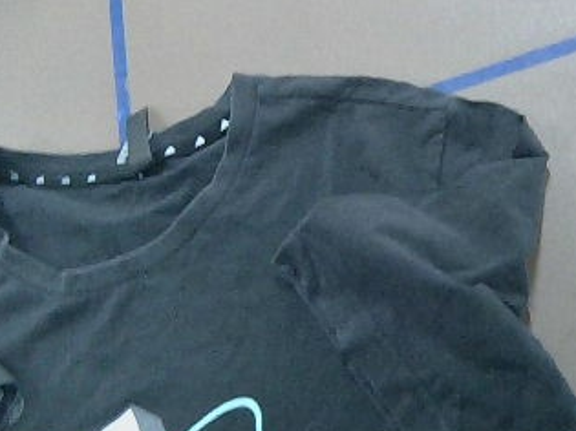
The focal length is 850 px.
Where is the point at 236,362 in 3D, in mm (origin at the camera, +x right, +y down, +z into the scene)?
(-28, 82, 471)

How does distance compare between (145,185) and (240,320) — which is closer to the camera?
(240,320)

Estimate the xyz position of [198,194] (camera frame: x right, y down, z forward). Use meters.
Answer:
(-0.055, -0.013, 0.534)

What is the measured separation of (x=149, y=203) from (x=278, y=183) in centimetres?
8.7

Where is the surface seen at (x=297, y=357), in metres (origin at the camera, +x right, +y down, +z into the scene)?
(0.005, 0.077, 0.458)

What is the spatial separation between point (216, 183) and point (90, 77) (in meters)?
0.15

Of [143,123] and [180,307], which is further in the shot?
[143,123]

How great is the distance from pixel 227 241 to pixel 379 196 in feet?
0.31

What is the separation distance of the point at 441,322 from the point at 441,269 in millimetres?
29

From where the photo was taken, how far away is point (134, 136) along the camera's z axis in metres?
0.57

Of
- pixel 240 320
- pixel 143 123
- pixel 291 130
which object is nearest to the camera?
pixel 240 320

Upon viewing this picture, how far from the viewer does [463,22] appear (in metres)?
0.51

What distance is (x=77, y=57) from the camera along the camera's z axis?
24.59 inches

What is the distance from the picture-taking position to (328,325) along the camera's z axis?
458mm

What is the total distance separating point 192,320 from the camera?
1.618 feet

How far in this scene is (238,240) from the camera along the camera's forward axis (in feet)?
1.66

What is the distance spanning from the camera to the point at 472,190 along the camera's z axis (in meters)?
0.44

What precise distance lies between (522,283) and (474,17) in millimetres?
180

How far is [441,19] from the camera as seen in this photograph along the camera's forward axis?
20.48 inches

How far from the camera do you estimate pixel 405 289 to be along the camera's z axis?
0.45 meters

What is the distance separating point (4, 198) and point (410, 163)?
28.2 cm

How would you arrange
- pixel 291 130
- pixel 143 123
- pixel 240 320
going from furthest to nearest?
pixel 143 123
pixel 291 130
pixel 240 320

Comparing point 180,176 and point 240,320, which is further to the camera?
point 180,176
